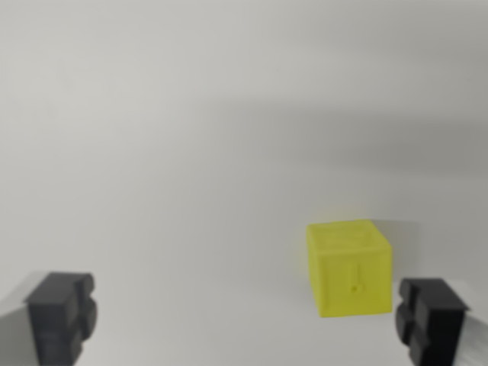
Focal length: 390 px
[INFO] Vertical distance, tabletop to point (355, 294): 2 in.
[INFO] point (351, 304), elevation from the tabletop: 2 in.
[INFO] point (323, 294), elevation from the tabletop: 2 in.
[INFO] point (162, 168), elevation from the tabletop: 0 in.
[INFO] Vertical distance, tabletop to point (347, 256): 2 in.
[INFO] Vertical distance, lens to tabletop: 12 in.
